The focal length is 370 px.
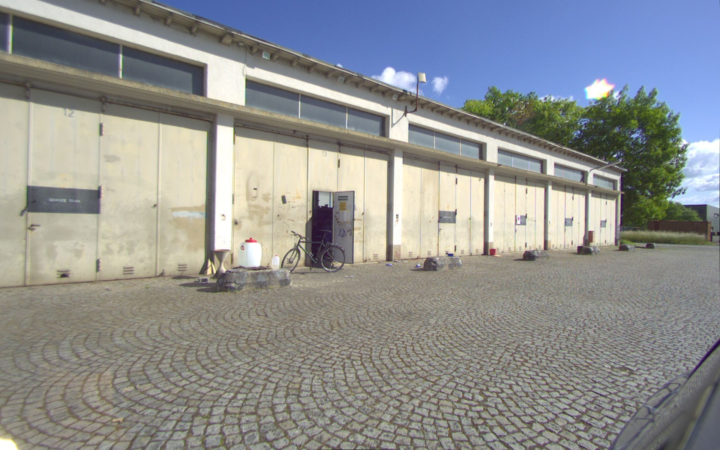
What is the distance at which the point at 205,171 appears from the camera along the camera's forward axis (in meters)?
8.82

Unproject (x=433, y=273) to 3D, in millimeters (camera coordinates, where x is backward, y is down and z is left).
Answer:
(-9920, 1356, -2084)

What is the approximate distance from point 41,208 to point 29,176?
595mm

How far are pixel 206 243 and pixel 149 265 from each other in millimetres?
1270

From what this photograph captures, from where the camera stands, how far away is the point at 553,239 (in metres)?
20.7

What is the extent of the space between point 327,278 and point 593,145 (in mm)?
30049

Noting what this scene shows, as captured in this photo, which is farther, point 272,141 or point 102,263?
point 272,141

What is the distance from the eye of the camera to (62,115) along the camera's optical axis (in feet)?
23.4

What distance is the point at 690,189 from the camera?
3137 cm

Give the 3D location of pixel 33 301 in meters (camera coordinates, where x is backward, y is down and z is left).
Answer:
(-5.76, 1.20, 4.98)

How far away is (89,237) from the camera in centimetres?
742

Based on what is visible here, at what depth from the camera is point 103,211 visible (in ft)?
24.8

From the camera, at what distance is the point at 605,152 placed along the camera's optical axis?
29.5 metres

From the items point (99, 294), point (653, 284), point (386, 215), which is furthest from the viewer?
point (386, 215)

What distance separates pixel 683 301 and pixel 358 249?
7.80m

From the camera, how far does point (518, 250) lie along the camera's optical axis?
60.1 feet

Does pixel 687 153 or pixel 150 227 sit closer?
pixel 150 227

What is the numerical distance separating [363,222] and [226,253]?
4.88 meters

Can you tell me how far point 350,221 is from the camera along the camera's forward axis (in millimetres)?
10777

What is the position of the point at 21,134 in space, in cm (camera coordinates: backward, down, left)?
(-676, -151, 606)

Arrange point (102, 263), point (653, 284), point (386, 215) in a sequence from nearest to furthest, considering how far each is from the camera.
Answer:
point (102, 263) < point (653, 284) < point (386, 215)

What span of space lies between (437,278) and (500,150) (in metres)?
10.5

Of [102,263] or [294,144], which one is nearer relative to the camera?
[102,263]
